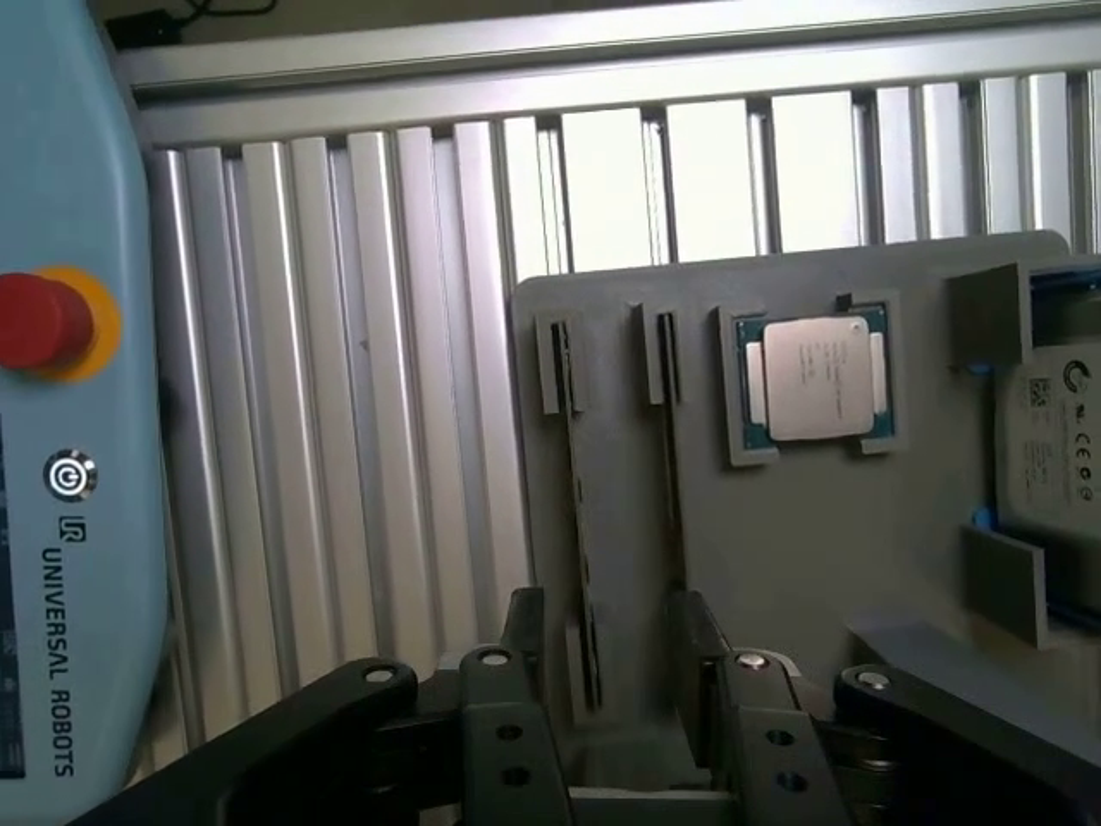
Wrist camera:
**Question:** the processor chip broader than 6 cm
**Answer:** No

